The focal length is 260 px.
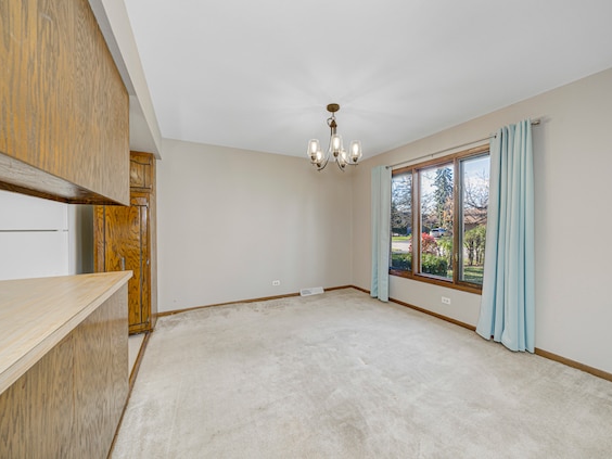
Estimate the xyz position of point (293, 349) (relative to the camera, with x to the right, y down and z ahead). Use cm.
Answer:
(-12, 129, 277)

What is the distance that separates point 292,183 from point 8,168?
4086mm

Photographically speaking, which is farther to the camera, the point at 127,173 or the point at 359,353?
the point at 359,353

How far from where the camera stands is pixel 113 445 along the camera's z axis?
1621 millimetres

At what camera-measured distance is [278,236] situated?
4775 mm

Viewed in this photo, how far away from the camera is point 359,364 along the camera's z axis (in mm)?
2463

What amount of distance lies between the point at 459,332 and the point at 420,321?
1.67ft

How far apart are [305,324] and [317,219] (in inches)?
87.7

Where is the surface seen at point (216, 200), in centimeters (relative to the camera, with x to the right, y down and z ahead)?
(-143, -47, 428)

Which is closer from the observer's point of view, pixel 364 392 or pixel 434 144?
pixel 364 392

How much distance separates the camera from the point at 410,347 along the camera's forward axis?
2757 mm

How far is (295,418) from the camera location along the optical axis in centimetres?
179

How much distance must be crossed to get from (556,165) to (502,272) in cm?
121

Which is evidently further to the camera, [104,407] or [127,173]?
[127,173]

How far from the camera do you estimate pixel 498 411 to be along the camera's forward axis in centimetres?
177

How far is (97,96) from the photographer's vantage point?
4.52 feet

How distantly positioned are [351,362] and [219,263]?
2.69 meters

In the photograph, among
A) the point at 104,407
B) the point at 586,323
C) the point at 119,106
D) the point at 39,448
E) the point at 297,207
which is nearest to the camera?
the point at 39,448

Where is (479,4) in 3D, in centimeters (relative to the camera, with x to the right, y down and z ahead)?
(109, -140, 155)

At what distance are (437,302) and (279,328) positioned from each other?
2.29m

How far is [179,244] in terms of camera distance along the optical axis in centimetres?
404

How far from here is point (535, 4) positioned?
154 centimetres

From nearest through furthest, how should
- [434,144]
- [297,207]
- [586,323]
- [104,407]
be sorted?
[104,407], [586,323], [434,144], [297,207]
